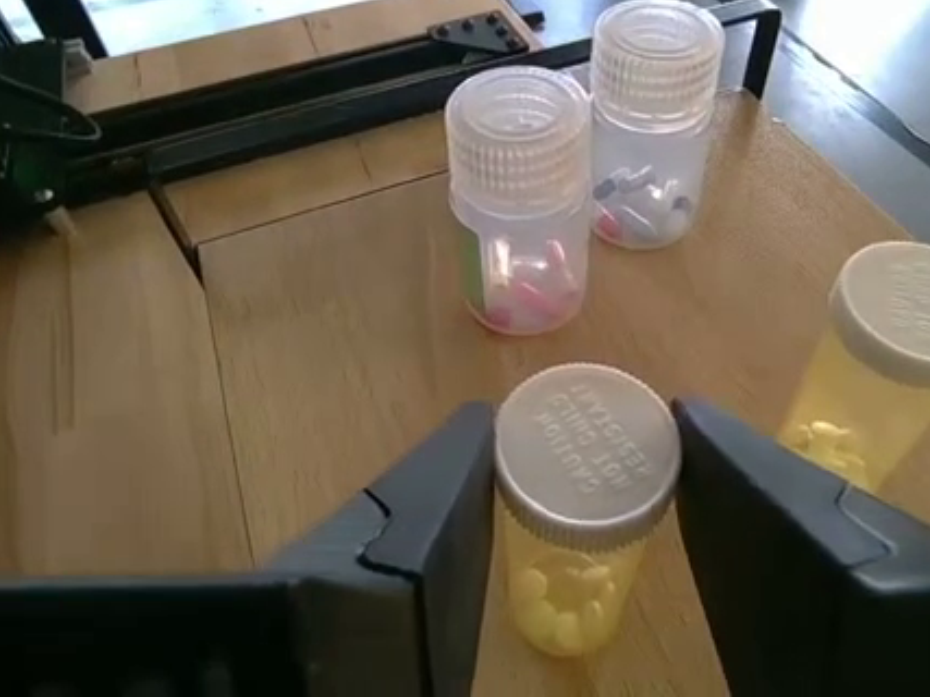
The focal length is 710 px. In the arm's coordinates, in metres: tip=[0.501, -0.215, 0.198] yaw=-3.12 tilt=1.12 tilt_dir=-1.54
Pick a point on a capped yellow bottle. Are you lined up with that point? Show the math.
Capped yellow bottle: pixel (576, 502)
Where the gripper would land if lowered straight down: (592, 426)
Offset right in the picture ≈ -0.004 m
Offset up in the picture ≈ -0.017 m
Picture right, in the arm's axes = (cos(yaw), sin(yaw)) = (cos(-3.12), sin(-3.12)) = (-1.000, -0.022)
Picture up, in the arm's axes = (-sin(yaw), cos(yaw)) = (0.022, -1.000)
Move = offset right × picture right + offset up × picture up = -0.004 × (-1.000, -0.022) + (-0.017) × (0.022, -1.000) = (0.004, 0.017) m
Target = tip + move = (0.501, -0.215) + (0.004, 0.017) = (0.505, -0.198) m
Length of the move = √(0.004² + 0.017²) = 0.017 m
Lined up (within 0.02 m)? 0.017 < 0.02, so yes
